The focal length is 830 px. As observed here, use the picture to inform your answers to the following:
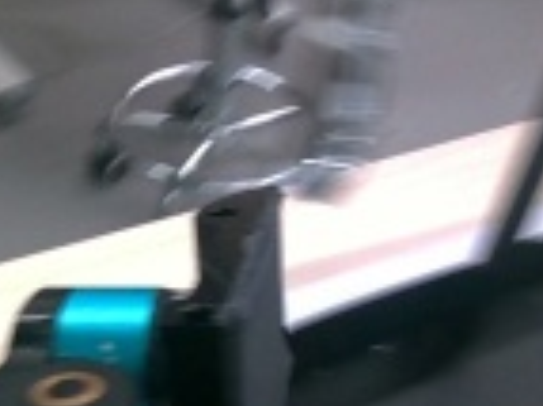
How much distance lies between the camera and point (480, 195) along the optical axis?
394 millimetres

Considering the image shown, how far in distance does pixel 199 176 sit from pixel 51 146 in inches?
9.88

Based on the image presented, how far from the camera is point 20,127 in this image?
1424 millimetres

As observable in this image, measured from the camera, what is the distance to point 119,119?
4.780 feet

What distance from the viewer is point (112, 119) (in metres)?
1.456

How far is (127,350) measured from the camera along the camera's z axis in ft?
0.275

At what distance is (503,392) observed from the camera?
27.7 centimetres

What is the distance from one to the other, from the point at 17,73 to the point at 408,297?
1256 millimetres

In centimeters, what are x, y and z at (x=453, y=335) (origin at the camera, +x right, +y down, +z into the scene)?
(6.6, 4.8, 29.0)

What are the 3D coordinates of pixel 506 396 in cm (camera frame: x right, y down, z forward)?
(8.2, 6.7, 27.6)

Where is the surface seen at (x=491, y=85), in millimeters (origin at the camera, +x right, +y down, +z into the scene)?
(480, -255, 1767)

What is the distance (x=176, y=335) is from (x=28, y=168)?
131.3cm

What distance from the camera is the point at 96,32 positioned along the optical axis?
1.687 m

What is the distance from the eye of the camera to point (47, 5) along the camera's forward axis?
68.98 inches

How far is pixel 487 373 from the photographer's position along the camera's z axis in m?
0.283
